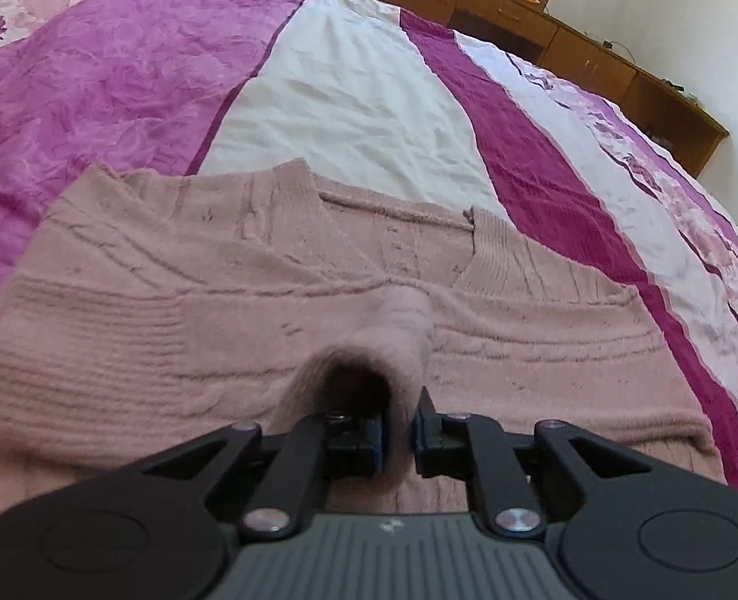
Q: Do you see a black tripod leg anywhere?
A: No
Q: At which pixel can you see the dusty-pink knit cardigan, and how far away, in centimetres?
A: (225, 289), 20.6 cm
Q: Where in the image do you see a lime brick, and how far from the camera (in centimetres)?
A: There isn't a lime brick in this view.
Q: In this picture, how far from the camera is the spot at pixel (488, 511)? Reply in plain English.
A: The camera depth at the spot at pixel (488, 511) is 6.1 cm.
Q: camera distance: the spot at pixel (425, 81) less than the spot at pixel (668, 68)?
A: Yes
